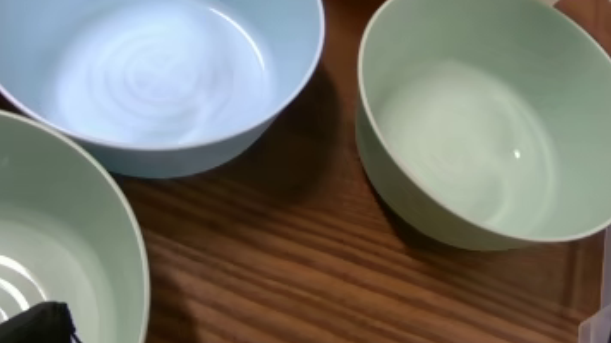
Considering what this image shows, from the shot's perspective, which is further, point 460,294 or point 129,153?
point 460,294

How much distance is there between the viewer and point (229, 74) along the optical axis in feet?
0.796

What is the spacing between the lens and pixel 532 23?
240 mm

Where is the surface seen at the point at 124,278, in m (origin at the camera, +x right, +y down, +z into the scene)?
(-0.053, 0.031, 0.171)

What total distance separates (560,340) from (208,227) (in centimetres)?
14.3

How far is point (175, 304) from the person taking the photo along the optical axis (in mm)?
197

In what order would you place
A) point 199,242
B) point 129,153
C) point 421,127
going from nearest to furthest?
1. point 129,153
2. point 199,242
3. point 421,127

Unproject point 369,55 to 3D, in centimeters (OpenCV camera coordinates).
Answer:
(2.6, -4.6, 21.7)

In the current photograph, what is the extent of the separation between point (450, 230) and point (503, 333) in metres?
0.050

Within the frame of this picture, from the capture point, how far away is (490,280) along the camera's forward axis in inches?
8.70

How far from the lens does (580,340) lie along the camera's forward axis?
21.5cm

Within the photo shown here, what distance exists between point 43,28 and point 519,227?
21.0 cm

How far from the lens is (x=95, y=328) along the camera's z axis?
18.8cm

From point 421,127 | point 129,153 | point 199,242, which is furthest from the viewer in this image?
point 421,127

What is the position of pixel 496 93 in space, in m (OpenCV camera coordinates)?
(0.093, -0.038, 0.263)

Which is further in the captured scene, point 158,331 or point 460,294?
point 460,294

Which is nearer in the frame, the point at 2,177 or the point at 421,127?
the point at 2,177

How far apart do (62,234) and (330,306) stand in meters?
0.095

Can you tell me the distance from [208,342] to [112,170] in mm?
67

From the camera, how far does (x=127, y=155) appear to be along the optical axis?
183 millimetres

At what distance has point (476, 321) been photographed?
8.37 inches

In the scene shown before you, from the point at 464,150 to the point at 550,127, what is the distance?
0.044m

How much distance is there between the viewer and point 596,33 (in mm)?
300
